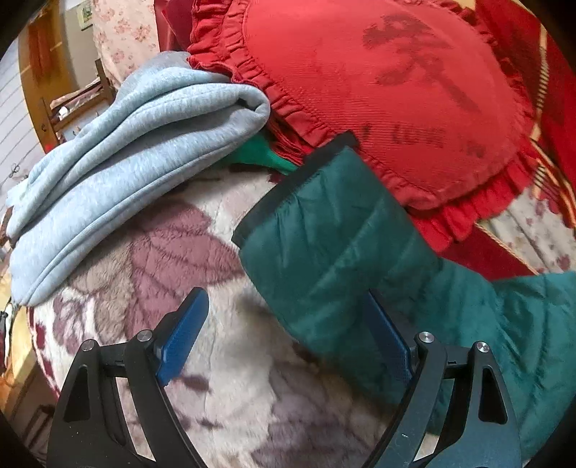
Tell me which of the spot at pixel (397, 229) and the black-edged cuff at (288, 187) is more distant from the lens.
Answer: the spot at pixel (397, 229)
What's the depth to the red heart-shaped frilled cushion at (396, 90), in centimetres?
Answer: ~13.2 centimetres
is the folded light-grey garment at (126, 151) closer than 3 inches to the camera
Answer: no
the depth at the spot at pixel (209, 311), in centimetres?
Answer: ~13.9 centimetres
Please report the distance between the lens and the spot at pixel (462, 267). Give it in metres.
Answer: ~0.160 metres
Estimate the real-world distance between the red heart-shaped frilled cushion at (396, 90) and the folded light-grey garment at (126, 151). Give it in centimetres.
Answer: ~21.6 centimetres
